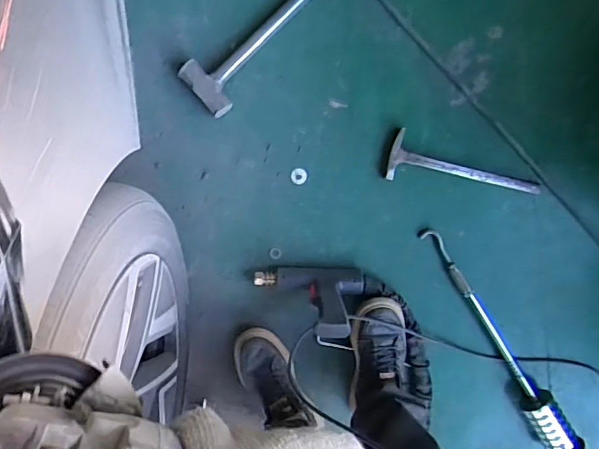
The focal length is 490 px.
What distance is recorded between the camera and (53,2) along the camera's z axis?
40.2cm

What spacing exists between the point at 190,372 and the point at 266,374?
0.154 metres

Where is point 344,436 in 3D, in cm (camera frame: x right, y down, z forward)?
(2.4, 11.4, 26.5)

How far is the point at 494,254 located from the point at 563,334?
198 millimetres

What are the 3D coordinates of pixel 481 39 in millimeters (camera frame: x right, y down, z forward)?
(331, -337, 900)

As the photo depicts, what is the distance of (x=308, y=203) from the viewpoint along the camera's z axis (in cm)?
96.3

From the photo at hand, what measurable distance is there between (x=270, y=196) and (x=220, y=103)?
198 mm

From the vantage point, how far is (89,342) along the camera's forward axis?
19.71 inches

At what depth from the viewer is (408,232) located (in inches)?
38.11

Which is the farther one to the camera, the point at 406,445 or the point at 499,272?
the point at 499,272

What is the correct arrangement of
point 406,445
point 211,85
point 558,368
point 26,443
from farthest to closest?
point 558,368
point 211,85
point 406,445
point 26,443

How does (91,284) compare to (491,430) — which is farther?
(491,430)

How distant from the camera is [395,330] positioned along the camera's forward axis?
0.939 metres

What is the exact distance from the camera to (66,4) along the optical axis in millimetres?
424

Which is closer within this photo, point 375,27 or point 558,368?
point 375,27

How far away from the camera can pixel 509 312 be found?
104.8 centimetres

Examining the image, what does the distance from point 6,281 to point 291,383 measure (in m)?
0.697

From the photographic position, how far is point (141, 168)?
3.080ft

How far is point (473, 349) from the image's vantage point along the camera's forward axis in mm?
995

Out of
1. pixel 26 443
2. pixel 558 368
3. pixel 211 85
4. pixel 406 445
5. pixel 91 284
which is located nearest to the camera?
pixel 26 443

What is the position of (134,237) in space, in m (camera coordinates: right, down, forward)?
(-0.200, 0.016, 0.596)

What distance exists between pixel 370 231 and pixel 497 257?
0.282 metres

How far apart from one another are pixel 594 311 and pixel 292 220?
24.18 inches
